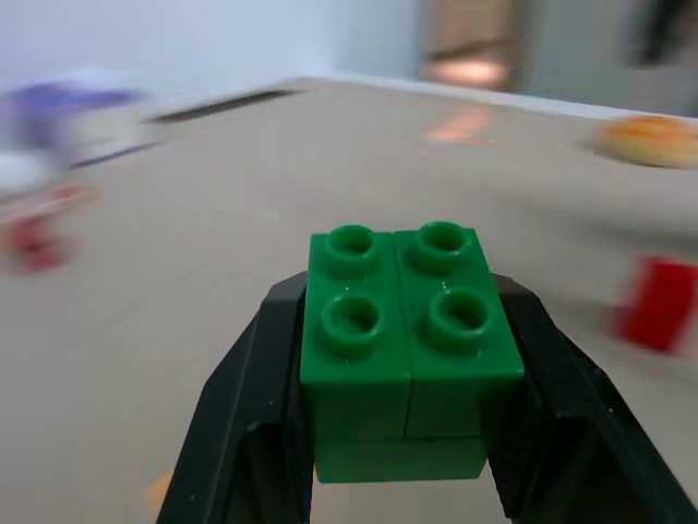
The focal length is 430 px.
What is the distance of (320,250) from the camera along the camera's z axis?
8.0 centimetres

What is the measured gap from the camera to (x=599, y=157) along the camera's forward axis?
0.49 meters

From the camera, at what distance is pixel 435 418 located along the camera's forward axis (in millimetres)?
68

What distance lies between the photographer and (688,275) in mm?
224

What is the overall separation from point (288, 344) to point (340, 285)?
0.046ft

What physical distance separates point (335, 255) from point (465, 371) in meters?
0.03

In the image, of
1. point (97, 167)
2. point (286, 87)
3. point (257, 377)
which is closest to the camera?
point (257, 377)

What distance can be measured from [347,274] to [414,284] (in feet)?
0.04

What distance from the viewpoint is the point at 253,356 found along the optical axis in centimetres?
6.4

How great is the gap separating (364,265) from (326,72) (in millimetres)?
873

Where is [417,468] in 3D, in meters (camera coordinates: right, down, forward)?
(0.013, 0.038, 0.080)

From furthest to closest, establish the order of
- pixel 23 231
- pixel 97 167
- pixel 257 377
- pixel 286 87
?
1. pixel 286 87
2. pixel 97 167
3. pixel 23 231
4. pixel 257 377

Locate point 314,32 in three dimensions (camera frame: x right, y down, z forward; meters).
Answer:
(-0.066, -0.441, 0.812)

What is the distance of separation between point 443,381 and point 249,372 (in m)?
0.03

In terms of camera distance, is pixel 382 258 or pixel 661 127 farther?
pixel 661 127

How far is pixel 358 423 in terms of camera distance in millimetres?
68

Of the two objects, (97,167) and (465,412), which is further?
(97,167)

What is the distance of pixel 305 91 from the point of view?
0.83 m

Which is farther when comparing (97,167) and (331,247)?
(97,167)

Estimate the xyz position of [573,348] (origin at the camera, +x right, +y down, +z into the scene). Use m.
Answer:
(0.034, 0.013, 0.065)

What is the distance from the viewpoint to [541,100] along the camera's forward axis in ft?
2.48

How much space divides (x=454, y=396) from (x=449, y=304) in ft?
0.05

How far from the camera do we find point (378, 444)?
7.3 cm
